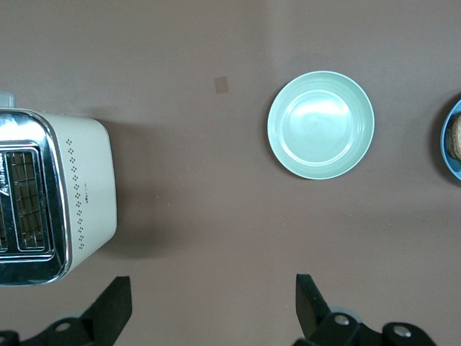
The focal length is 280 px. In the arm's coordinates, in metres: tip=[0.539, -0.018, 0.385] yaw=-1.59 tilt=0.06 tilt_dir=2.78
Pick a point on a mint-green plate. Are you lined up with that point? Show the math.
Mint-green plate: pixel (320, 122)
Where the gripper would land: (231, 178)
Gap right in the image ≈ 0.172 m
Gap up in the image ≈ 0.104 m
Image right, in the arm's axes = (cos(yaw), sin(yaw)) = (cos(-1.59), sin(-1.59)) = (-0.019, -1.000)
Image up, in the arm's axes = (-sin(yaw), cos(yaw)) = (1.000, -0.019)
Move = gap right · image right + gap up · image up = 0.172 · (-0.019, -1.000) + 0.104 · (1.000, -0.019) = (0.101, -0.174) m
New position = tip + move = (0.539, -0.018) + (0.101, -0.174) = (0.640, -0.192) m
Length of the move = √(0.101² + (-0.174)²) = 0.201 m
Lined up (within 0.02 m)? 0.201 ≥ 0.02, so no
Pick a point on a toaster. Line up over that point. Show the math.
Toaster: pixel (58, 205)
Where the gripper would land: (231, 178)
Gap right in the image ≈ -0.232 m
Gap up in the image ≈ -0.004 m
Image right, in the arm's axes = (cos(yaw), sin(yaw)) = (cos(-1.59), sin(-1.59)) = (-0.019, -1.000)
Image up, in the arm's axes = (-sin(yaw), cos(yaw)) = (1.000, -0.019)
Move = gap right · image right + gap up · image up = -0.232 · (-0.019, -1.000) + (-0.004) · (1.000, -0.019) = (0.000, 0.232) m
New position = tip + move = (0.539, -0.018) + (0.000, 0.232) = (0.539, 0.214) m
Length of the move = √(0.000² + 0.232²) = 0.232 m
Lined up before moving (within 0.02 m)? 0.232 ≥ 0.02, so no
